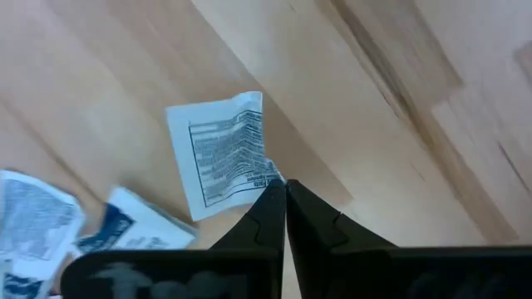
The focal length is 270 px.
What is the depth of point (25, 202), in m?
0.128
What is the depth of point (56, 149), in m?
0.122
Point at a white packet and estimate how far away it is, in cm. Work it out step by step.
Position in the image: (228, 171)
Edges: (212, 102), (237, 204)
Size in pixels = √((237 - 212)² + (204 - 102)²) = 105 px
True size ≈ 4.6 cm
Distance = focal length · true size / size in pixels = 270 · 4.6 / 105 = 11.8 cm
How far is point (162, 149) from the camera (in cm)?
11.7
